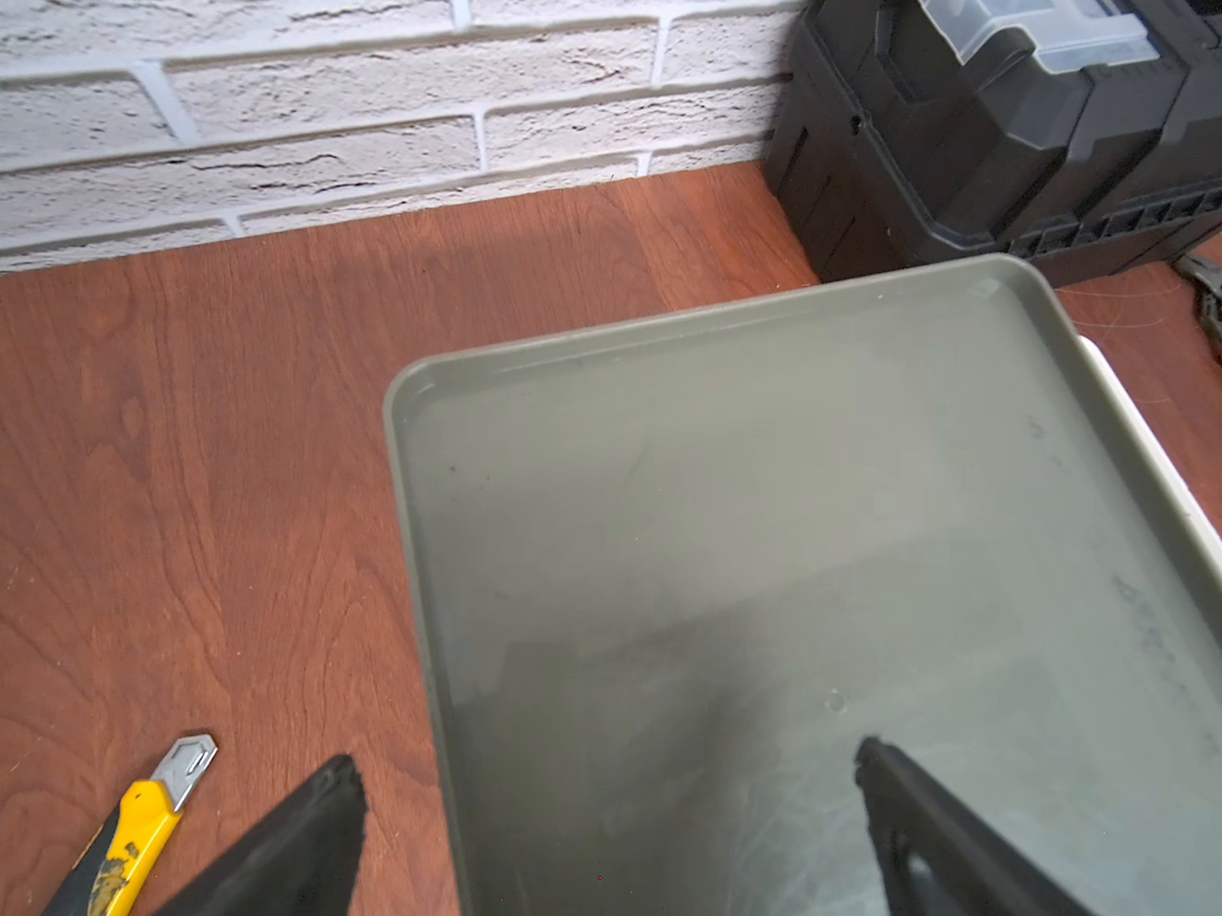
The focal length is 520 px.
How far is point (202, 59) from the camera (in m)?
0.294
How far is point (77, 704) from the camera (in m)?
0.279
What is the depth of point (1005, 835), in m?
0.118
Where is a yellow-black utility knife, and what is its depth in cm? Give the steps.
Location: (105, 879)
Endpoints: (109, 816), (160, 851)
Span in the image = √((160 − 109)² + (851 − 816)²) = 62 px
True span ≈ 2.9 cm
Depth = focal length × true span ÷ span in the image = 520 × 2.9 ÷ 62 = 24.3 cm
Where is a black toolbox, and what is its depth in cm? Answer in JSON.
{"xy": [933, 158], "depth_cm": 30.6}
